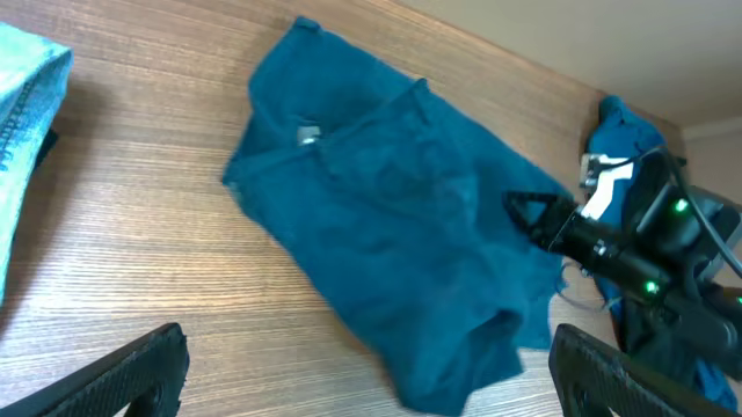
Say whether the navy cloth located at (369, 175) is less than 70 cm from the pincer tips.
Answer:
yes
